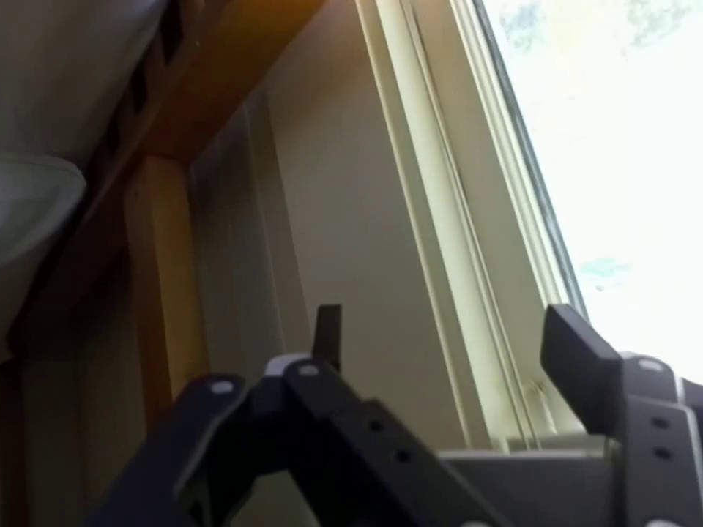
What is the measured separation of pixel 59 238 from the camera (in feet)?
2.390

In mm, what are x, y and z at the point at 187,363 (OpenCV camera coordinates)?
(-150, 91, 489)

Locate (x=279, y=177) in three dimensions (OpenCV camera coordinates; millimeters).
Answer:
(-76, -90, 565)

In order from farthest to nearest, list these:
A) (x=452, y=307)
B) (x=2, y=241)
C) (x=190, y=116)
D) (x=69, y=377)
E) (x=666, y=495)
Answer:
(x=69, y=377)
(x=2, y=241)
(x=190, y=116)
(x=452, y=307)
(x=666, y=495)

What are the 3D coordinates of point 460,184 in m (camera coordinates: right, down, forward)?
(0.086, -0.062, 0.423)

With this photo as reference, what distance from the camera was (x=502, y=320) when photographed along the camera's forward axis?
0.383m

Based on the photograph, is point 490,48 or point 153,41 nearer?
point 490,48

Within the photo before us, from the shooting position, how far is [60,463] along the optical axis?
1.241 meters

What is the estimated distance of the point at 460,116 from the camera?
1.381 ft

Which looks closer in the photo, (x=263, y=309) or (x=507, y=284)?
(x=507, y=284)

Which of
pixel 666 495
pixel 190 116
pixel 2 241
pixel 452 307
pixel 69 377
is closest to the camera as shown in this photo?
pixel 666 495

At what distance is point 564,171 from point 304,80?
268 mm

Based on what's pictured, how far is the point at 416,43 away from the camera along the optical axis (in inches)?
17.67

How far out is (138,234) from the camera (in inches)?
21.81

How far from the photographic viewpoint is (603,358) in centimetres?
13.1

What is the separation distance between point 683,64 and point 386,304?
0.853 ft

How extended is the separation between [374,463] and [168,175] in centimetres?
52.7

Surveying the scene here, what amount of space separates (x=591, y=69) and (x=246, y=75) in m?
0.273

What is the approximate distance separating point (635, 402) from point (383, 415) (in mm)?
48

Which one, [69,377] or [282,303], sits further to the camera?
[69,377]

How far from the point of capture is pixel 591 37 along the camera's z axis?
15.57 inches

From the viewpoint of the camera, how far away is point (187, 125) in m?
0.510

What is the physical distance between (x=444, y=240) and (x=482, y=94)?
114 mm
